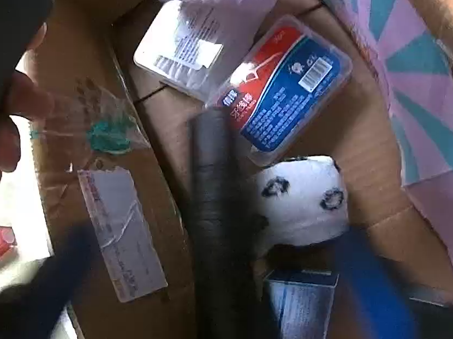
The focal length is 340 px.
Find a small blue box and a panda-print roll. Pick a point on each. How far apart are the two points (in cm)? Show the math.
Small blue box: pixel (303, 309), depth ≈ 13.9 cm
Panda-print roll: pixel (303, 200), depth ≈ 15.3 cm
Gap across the image ≈ 5.2 cm
Depth gap = 15.3 - 13.9 = 1.4 cm
Total distance = √(gap across the image² + depth gap²) = √(5.2² + 1.4²) = 5.4 cm
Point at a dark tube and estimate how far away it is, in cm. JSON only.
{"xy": [221, 255], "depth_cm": 15.8}
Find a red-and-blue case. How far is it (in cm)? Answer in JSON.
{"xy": [292, 86], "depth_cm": 17.6}
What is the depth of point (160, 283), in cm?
15.4
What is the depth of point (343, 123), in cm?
18.3
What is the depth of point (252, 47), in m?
0.194
